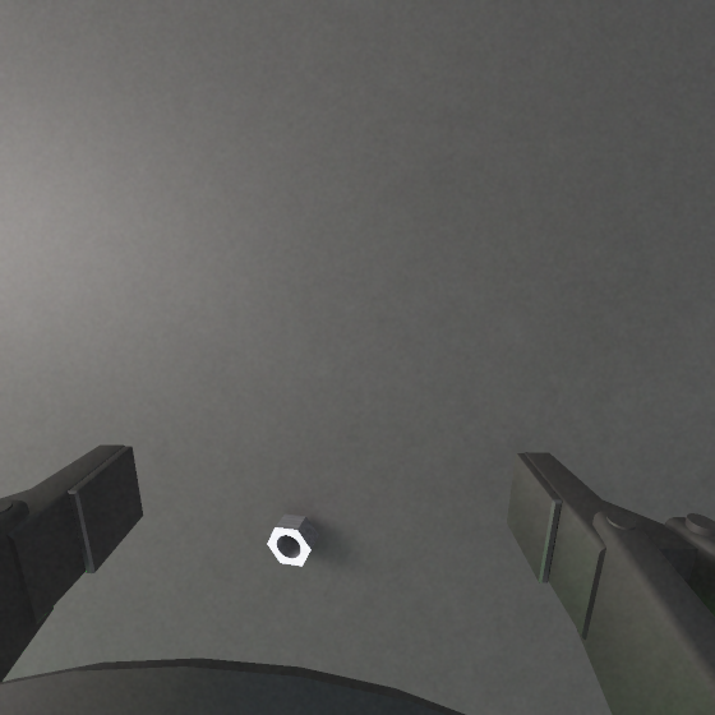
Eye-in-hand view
Out of the spot at pixel (665,349) and the spot at pixel (130,273), closest to the camera is the spot at pixel (665,349).
In this photo, of the spot at pixel (504,455) and the nut @ (290,547), the one closer to the camera is the spot at pixel (504,455).
Checking the spot at pixel (379,129) against the spot at pixel (124,253), the one with less depth is the spot at pixel (379,129).
The spot at pixel (670,86) has a depth from the camera of 10.8 centimeters.
In this image, the depth of the spot at pixel (270,448) is roughly 17.6 centimeters.
